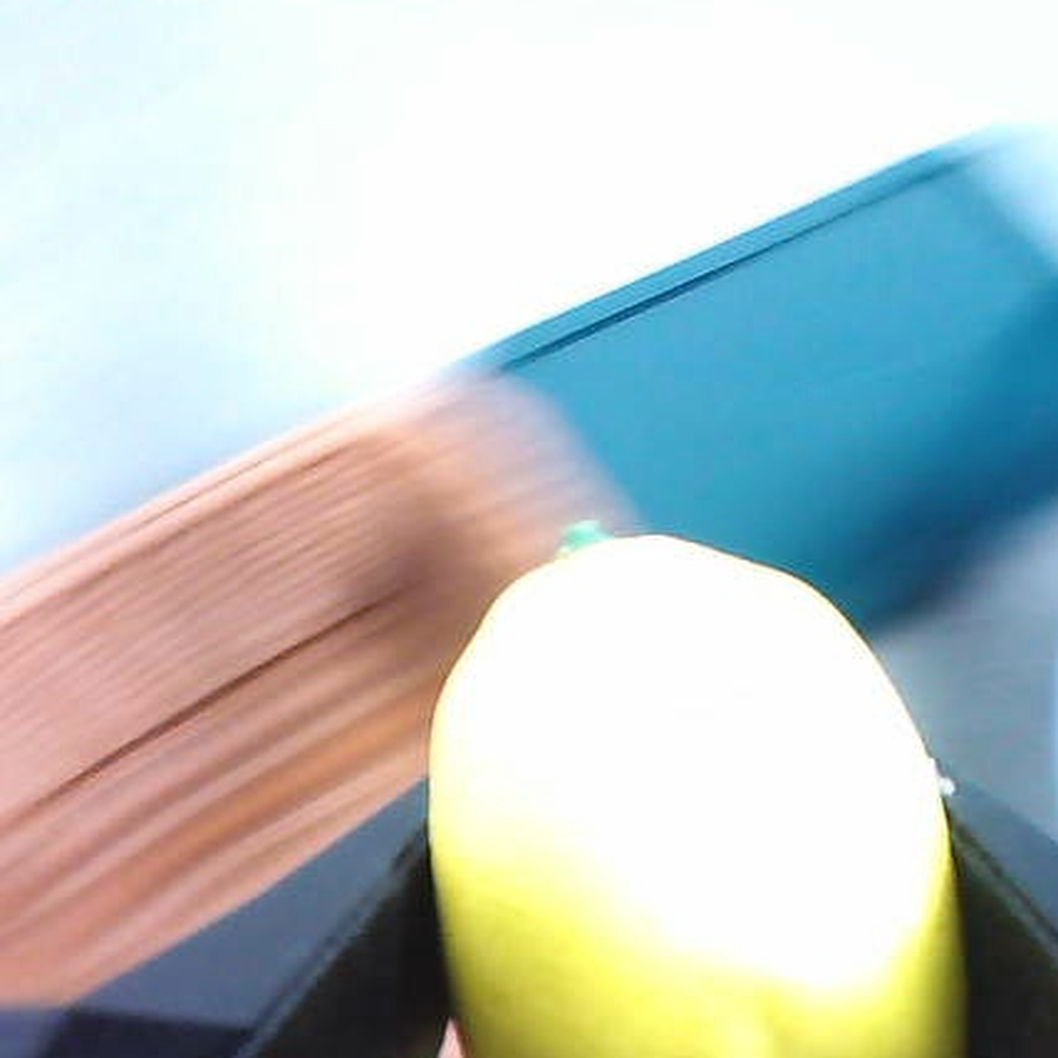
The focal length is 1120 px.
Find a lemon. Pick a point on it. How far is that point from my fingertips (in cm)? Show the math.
Where the fingertips would meet: at (691, 789), depth ≈ 13.3 cm
Lemon: at (692, 870), depth ≈ 9.6 cm
Forward = object depth − fingertip depth = 9.6 − 13.3 = -3.7 cm
Right of the fingertips ≈ 0.0 cm
Down from the fingertips ≈ 0.0 cm
Total distance = √(forward² + right² + down²) = √((-3.7)² + 0.0² + 0.0²) = 3.7 cm
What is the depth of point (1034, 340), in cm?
43.9
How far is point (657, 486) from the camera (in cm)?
39.0
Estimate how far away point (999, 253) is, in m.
0.454
